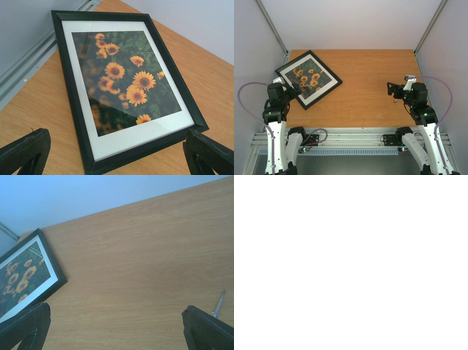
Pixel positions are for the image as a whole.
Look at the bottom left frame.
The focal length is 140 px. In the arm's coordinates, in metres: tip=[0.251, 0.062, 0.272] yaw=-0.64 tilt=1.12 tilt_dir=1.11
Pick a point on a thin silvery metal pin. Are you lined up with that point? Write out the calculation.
Thin silvery metal pin: at (218, 304)
Where the gripper would land if lowered vertically: (163, 349)
Offset right in the image ≈ 0.127 m
Offset up in the image ≈ 0.076 m
Image right, in the arm's axes = (cos(yaw), sin(yaw)) = (cos(-0.64), sin(-0.64)) = (0.802, -0.597)
Image up, in the arm's axes = (-sin(yaw), cos(yaw)) = (0.597, 0.802)
Move = offset right × image right + offset up × image up = 0.127 × (0.802, -0.597) + 0.076 × (0.597, 0.802) = (0.147, -0.015) m
New position = tip + move = (0.251, 0.062) + (0.147, -0.015) = (0.398, 0.047) m
Length of the move = √(0.147² + (-0.015)²) = 0.148 m
Lined up (within 0.02 m)? 0.148 ≥ 0.02, so no
